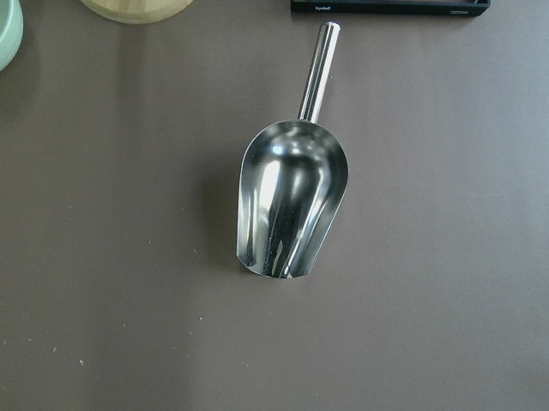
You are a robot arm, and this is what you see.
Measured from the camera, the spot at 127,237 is 37.7cm away.
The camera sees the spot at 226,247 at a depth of 38.1cm.
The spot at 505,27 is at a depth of 42.8cm.
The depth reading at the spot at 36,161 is 38.2cm.
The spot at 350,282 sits 38.2cm from the camera.
